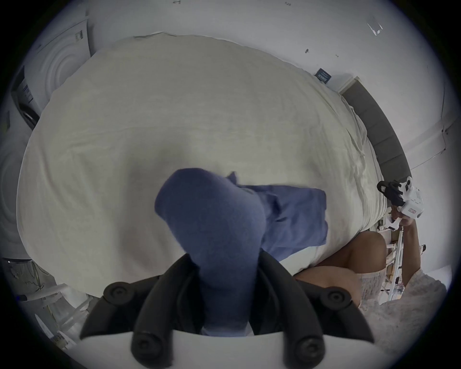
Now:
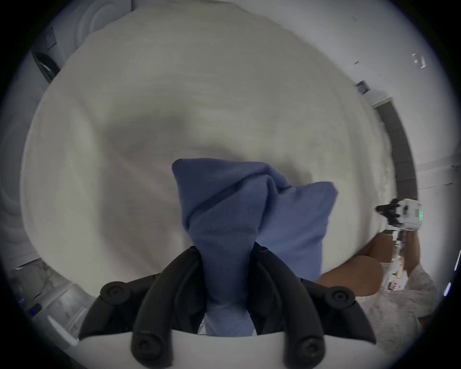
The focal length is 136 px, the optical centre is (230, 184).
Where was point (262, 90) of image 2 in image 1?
[124, 114]
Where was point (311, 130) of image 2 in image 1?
[167, 127]
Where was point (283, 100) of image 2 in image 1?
[142, 113]
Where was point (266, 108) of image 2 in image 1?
[120, 127]
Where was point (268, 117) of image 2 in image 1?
[118, 135]
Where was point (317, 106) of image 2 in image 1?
[194, 101]
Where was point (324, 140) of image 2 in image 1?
[189, 131]
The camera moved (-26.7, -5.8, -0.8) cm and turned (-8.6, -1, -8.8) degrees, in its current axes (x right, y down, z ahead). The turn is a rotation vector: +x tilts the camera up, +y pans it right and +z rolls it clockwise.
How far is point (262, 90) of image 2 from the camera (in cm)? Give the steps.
Same point in image 1: (124, 114)
Lens distortion: too large to triangulate
Depth ~ 20.2 cm
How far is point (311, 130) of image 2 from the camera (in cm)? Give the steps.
Same point in image 1: (167, 127)
Lens distortion: too large to triangulate
Depth ~ 23.1 cm
